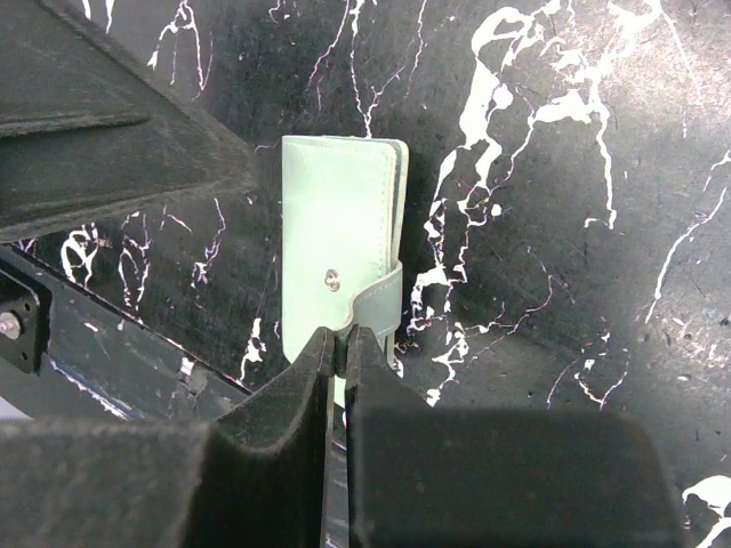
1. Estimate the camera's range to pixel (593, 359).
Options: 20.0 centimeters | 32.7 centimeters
20.0 centimeters
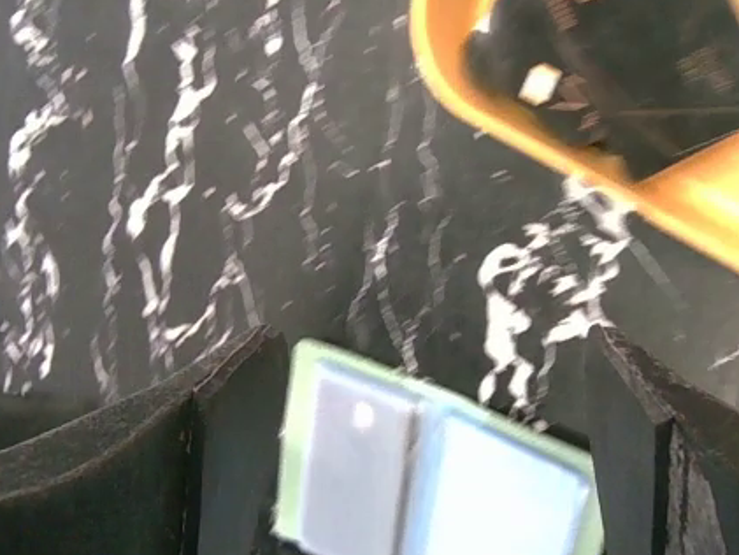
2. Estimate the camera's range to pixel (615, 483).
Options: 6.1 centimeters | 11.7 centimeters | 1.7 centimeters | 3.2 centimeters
11.7 centimeters
